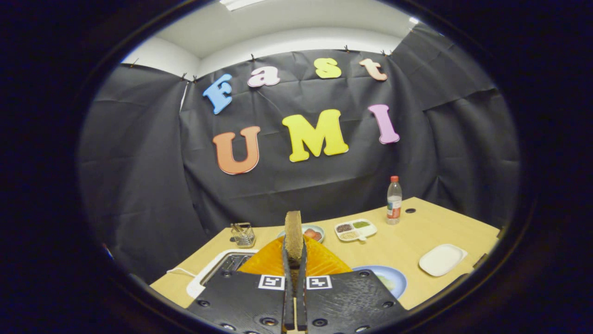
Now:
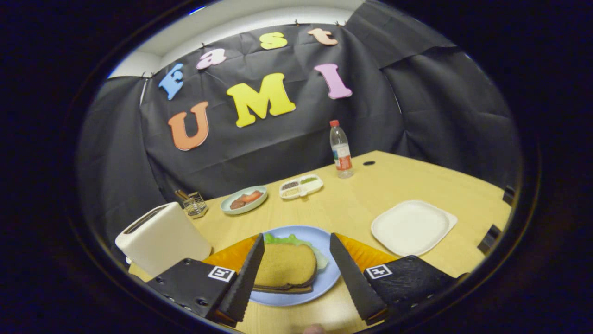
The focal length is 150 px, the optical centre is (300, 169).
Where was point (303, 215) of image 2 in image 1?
[365, 257]
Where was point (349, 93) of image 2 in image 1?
[397, 138]
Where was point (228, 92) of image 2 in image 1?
[283, 121]
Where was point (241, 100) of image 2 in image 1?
[297, 134]
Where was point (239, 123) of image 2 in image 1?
[292, 158]
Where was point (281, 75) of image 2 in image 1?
[338, 112]
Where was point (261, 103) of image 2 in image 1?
[317, 140]
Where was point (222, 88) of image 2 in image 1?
[277, 116]
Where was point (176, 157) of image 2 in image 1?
[218, 179]
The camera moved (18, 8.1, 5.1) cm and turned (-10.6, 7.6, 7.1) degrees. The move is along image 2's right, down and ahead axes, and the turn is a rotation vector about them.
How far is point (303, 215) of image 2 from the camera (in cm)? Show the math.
Same point in image 1: (365, 257)
Lens distortion: too large to triangulate
Depth by eye ≈ 38.6 cm
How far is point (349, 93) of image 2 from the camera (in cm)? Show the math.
Same point in image 1: (397, 138)
Lens distortion: too large to triangulate
Depth by eye ≈ 78.8 cm
